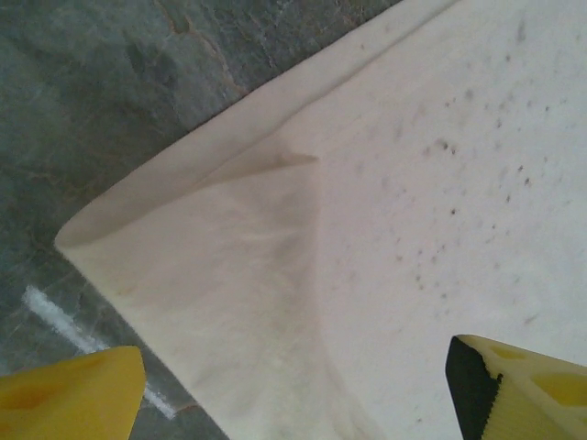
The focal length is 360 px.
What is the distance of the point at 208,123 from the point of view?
0.389ft

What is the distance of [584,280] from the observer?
251 mm

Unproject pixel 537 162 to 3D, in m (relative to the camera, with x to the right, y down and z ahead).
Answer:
(0.133, -0.031, 0.191)

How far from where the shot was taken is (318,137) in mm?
136

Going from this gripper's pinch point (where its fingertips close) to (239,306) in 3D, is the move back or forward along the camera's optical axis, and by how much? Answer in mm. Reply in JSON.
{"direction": "forward", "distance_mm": 52}

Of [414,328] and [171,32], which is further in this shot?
[414,328]

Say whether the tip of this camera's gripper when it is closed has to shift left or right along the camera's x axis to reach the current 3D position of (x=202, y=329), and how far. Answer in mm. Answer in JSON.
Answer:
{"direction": "left", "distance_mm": 35}

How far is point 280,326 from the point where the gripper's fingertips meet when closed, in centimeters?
6.5

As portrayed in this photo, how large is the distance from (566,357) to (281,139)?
0.964 feet

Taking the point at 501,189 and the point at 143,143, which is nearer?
the point at 143,143

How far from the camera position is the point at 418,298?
0.19 meters

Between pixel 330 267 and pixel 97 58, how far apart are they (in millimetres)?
113

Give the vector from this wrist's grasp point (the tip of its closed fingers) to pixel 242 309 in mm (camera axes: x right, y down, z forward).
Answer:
(-20, 1, 53)

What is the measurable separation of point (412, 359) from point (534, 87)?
15.3 centimetres

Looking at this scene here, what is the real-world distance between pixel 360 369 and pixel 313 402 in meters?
0.03

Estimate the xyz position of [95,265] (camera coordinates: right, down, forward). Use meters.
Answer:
(-0.064, 0.015, 0.119)

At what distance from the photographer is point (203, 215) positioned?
5.05 inches

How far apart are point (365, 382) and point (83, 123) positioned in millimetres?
176

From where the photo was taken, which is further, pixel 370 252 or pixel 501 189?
pixel 501 189

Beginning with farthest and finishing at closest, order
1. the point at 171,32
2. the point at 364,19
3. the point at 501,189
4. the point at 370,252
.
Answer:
the point at 501,189
the point at 370,252
the point at 364,19
the point at 171,32

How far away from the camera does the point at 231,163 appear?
0.13 metres

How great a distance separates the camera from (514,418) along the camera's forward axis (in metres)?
0.07

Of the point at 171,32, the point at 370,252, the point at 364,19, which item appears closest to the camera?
the point at 171,32

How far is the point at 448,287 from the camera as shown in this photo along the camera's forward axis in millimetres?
193

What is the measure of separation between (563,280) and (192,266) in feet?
0.81

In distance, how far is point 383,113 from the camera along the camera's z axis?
5.68 inches

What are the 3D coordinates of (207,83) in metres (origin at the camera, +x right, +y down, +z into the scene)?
(-0.026, -0.044, 0.115)
